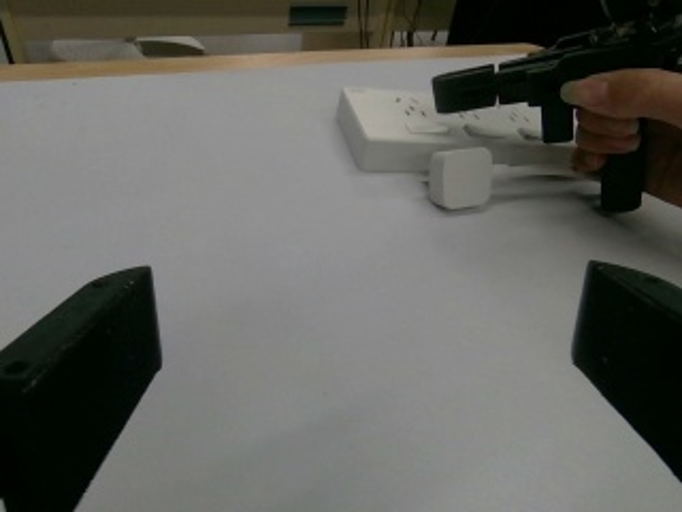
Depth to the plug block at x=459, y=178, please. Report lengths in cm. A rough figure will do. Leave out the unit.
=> 29
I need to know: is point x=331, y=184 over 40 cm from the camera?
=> No
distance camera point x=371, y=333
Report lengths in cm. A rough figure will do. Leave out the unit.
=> 21
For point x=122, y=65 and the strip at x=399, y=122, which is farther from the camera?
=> point x=122, y=65
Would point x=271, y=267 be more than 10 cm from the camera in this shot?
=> Yes
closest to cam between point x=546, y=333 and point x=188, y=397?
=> point x=188, y=397
